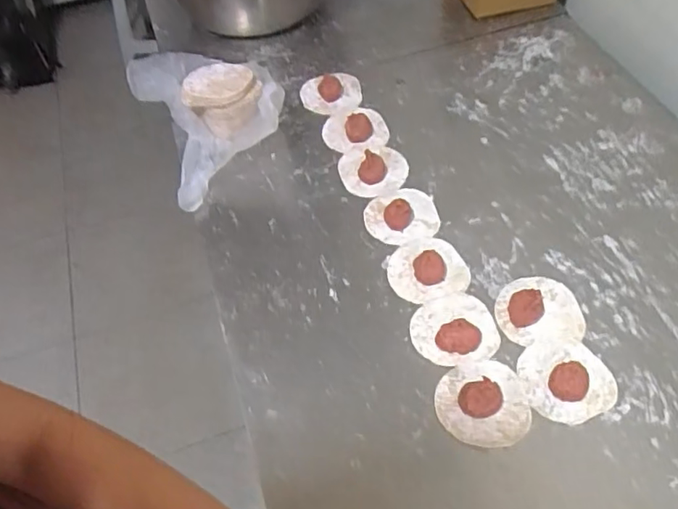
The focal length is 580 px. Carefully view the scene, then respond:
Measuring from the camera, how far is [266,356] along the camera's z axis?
1.884 ft

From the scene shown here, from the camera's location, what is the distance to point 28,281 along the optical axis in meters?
1.824

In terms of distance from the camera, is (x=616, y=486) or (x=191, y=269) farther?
(x=191, y=269)

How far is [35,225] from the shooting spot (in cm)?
197.6

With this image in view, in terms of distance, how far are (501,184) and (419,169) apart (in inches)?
3.88

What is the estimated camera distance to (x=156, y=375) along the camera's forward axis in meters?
1.599

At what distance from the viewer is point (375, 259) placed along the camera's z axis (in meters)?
0.633

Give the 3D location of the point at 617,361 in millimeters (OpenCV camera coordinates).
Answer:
(260, 100, 543)

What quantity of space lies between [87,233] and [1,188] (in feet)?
1.232

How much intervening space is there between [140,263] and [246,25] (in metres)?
1.114

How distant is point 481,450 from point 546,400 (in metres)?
0.078

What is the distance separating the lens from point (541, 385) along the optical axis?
20.97 inches

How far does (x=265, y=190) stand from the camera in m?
0.717

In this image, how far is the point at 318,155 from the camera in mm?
744

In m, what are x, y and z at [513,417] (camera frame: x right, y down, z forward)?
(0.155, 0.146, 0.517)

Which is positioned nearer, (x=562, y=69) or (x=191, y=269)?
(x=562, y=69)

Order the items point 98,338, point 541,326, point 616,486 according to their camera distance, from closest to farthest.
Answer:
point 616,486 < point 541,326 < point 98,338

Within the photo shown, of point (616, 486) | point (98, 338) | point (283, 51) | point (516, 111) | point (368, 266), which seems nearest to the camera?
point (616, 486)

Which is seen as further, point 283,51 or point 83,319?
point 83,319

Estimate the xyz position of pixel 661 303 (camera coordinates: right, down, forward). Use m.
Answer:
(0.322, 0.049, 0.583)

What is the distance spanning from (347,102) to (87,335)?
1276mm

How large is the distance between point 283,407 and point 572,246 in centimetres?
35.0

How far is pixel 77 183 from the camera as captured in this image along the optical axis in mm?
2050
